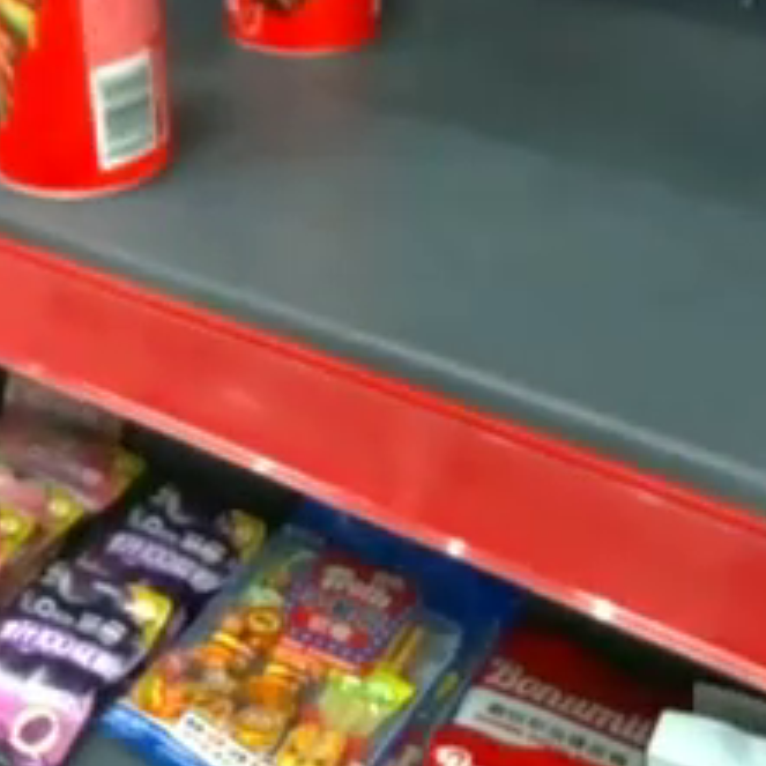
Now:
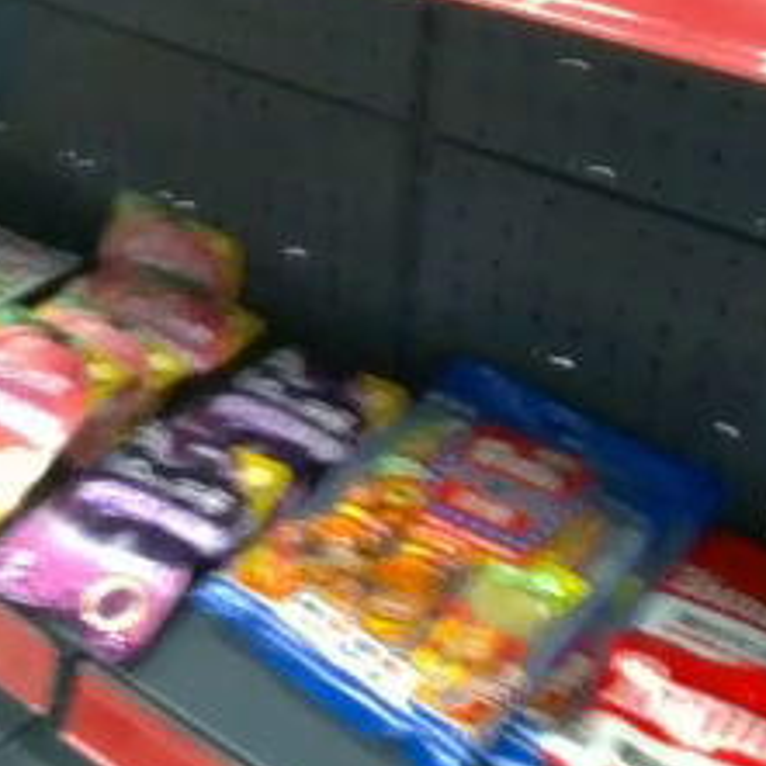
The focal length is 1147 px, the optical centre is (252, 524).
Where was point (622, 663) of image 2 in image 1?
[438, 753]
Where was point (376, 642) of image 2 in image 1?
[245, 751]
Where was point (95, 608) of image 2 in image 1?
[18, 735]
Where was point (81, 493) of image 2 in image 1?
[1, 633]
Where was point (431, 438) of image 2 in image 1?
[286, 569]
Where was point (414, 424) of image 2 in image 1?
[271, 556]
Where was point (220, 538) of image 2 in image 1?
[118, 667]
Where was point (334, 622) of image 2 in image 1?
[212, 736]
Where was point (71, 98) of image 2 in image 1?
out of view
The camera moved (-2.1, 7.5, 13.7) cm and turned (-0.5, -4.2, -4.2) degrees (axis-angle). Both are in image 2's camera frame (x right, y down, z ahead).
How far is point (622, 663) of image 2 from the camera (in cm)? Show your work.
Same point in image 1: (438, 753)
Lens distortion: small
Without the rotation = (438, 753) rotated by (0.5, 4.2, 4.2) degrees = (508, 762)
Shift in x = 508 - 622 = -114 px
Pixels from centre = 508 - 252 = 256 px
Depth = (focal length * move right - pixels from centre * move ahead) / shift = (1147 * (-2.1) - 256 * 13.7) / (-114) = (-2408.7 - 3507.2) / (-114) = -5915.9 / (-114) = 51.9 cm
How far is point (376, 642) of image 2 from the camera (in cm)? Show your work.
Same point in image 1: (245, 751)
Lens distortion: small
Without the rotation = (245, 751) rotated by (0.5, 4.2, 4.2) degrees = (313, 743)
Shift in y = 743 - 642 = 101 px
Pixels from centre = 743 - 524 = 219 px
Depth = (focal length * move down - pixels from centre * move ahead) / shift = (1147 * 7.5 - 219 * 13.7) / 101 = (8602.5 - 3000.3) / 101 = 5602.2 / 101 = 55.5 cm
